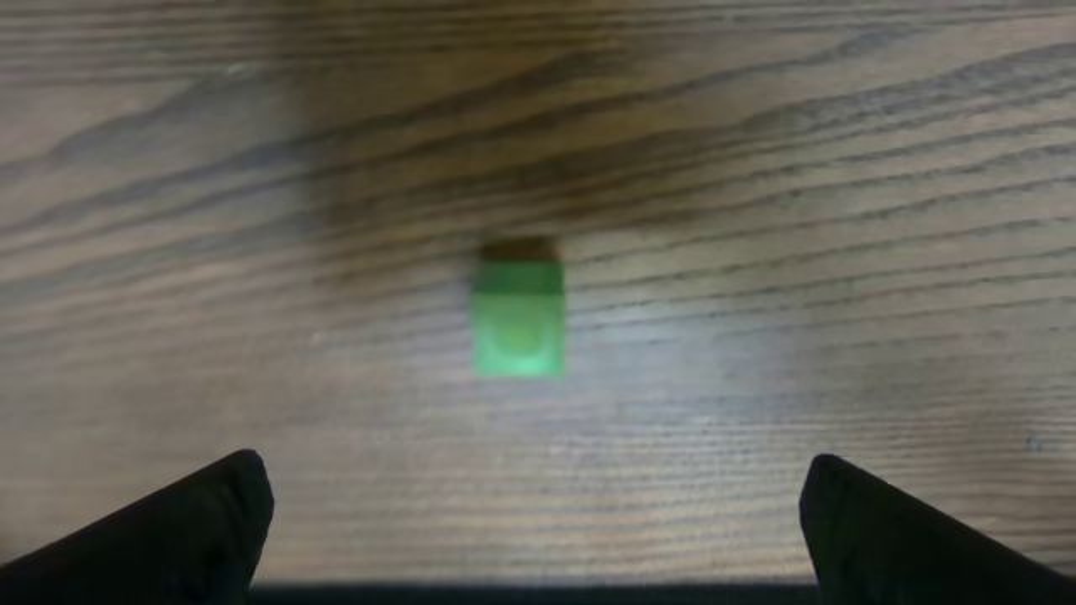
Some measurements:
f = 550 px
**Measure the width of the green cube at (518, 320) from the image.
A: 1.0 inches
B: 1.7 inches
C: 2.8 inches**
A: 1.0 inches

